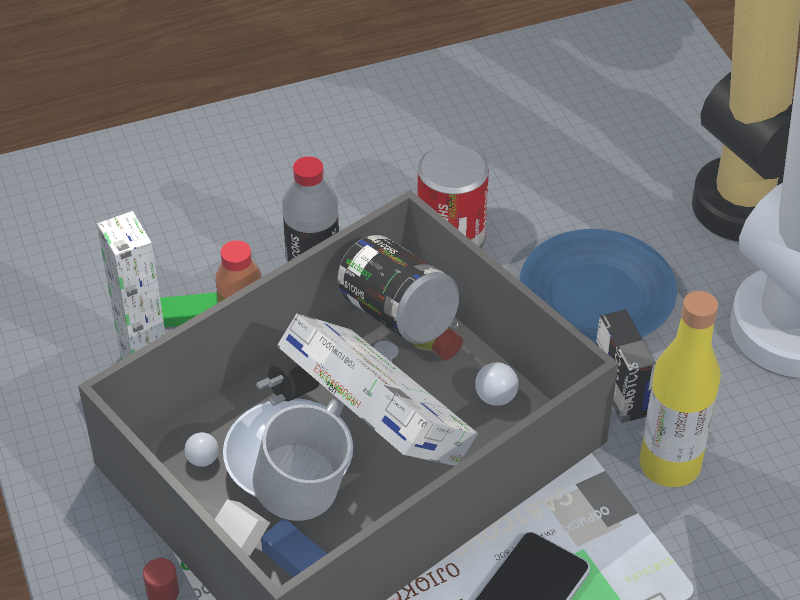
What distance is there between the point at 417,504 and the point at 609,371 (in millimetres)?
234

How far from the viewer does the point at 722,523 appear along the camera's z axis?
5.455ft

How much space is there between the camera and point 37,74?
347.5cm

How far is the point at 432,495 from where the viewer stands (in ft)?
5.058

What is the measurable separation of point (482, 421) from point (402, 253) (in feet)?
0.608

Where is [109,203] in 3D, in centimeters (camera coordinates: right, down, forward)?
(-32.2, -10.7, 194.9)

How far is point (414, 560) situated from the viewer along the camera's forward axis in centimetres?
159.4

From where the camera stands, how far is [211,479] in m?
1.690

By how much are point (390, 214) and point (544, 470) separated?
308 mm

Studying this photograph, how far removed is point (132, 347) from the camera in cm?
172.5

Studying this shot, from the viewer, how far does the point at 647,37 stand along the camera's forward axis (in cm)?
214.2

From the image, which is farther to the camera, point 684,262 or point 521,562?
point 684,262

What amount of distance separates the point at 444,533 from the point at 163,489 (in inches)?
10.14

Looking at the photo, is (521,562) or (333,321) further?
(333,321)

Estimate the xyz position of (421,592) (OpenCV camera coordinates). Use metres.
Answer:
(0.020, 0.268, 1.609)

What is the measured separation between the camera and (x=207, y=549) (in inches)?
60.95

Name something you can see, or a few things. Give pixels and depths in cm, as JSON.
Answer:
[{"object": "box", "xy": [630, 364], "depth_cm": 168.6}, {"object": "cylinder", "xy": [160, 580], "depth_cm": 157.8}]

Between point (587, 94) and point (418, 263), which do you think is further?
point (587, 94)
